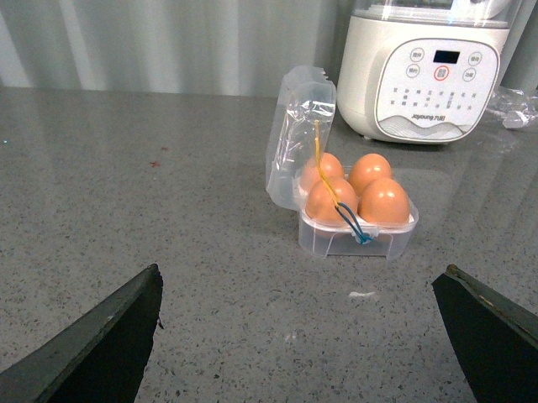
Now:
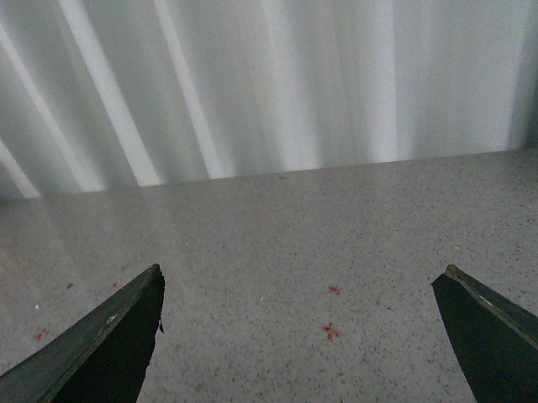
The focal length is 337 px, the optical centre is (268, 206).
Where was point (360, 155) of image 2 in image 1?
[212, 86]
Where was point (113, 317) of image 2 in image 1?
on the gripper
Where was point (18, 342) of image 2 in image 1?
out of view
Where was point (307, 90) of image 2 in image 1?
[172, 23]
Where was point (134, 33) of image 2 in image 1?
out of view
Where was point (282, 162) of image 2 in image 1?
[149, 83]
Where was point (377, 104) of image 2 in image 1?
[225, 46]
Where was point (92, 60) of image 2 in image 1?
out of view
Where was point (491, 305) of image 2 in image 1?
on the gripper
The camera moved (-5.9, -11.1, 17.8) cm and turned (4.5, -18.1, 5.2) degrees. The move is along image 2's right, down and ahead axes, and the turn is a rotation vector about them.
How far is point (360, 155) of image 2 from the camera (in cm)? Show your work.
Match in image 1: (212, 86)
Lens distortion: small
Corrected for the turn = (212, 86) rotated by (-4.5, 18.1, -5.2) degrees = (310, 116)
Disparity in x = 310 - 360 = -50 px
Pixels from centre = 310 - 268 = 42 px
Depth = (focal length * move right - pixels from centre * move ahead) / disparity = (337 * (-5.9) - 42 * 17.8) / (-50) = (-1988.3 - 747.6) / (-50) = -2735.9 / (-50) = 54.7 cm
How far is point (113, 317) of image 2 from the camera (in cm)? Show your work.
Match in image 1: it moves with the camera, so can't triangulate
Depth by eye ~ 7.4 cm
